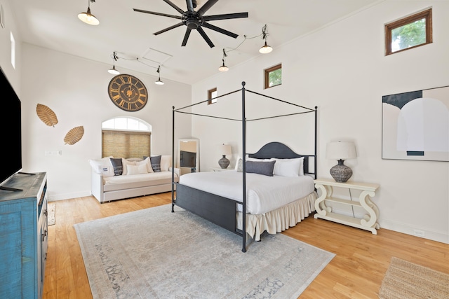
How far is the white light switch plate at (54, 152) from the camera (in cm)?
440.0
